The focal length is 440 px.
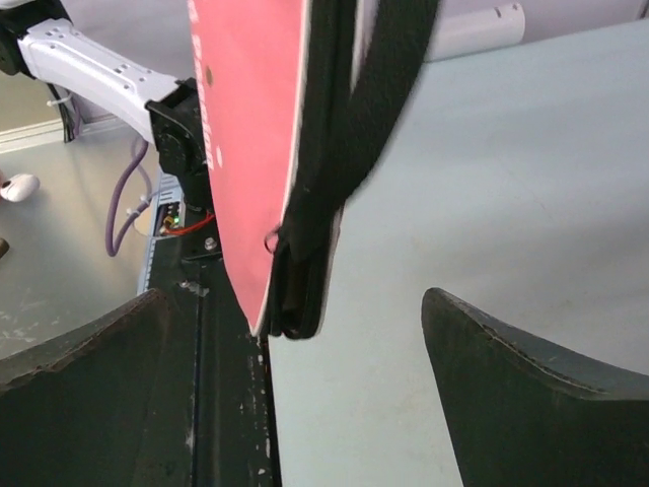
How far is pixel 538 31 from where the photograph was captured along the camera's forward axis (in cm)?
78.2

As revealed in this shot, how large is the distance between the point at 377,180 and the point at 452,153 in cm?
10.5

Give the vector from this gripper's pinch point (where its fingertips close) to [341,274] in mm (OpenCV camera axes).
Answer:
(27, 13, 297)

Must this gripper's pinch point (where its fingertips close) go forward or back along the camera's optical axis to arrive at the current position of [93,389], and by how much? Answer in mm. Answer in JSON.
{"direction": "back", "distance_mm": 58}

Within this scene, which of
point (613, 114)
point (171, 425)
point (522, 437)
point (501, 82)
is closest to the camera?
point (522, 437)

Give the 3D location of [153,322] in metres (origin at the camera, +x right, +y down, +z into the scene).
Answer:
(-0.052, 0.024, 0.130)

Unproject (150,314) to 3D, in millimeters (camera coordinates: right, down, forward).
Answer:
(-52, 21, 127)

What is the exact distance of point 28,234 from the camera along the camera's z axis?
0.544 meters

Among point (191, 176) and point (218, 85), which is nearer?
point (218, 85)

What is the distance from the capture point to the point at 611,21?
0.792m

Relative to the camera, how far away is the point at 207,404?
36.2 centimetres

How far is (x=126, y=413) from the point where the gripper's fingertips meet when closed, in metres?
0.062

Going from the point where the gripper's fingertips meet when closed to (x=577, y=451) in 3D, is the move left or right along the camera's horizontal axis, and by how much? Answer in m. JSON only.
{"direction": "right", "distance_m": 0.049}

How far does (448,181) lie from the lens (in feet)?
1.725

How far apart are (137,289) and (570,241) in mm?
446

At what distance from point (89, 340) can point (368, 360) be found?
0.308m

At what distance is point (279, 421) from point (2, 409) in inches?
12.21

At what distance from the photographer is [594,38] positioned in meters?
0.728

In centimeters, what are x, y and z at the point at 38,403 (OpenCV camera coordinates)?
(-5.0, 2.8, 7.1)

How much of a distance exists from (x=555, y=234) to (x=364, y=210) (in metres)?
0.196

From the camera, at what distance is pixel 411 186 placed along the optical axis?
0.528 m

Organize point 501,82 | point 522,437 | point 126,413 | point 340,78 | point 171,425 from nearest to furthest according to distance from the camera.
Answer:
point 522,437 → point 126,413 → point 340,78 → point 171,425 → point 501,82

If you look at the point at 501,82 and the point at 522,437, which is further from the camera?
the point at 501,82

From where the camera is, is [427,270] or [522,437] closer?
[522,437]

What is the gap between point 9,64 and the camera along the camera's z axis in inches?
18.68

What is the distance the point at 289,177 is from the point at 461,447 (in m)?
0.108

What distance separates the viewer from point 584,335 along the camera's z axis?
0.375m
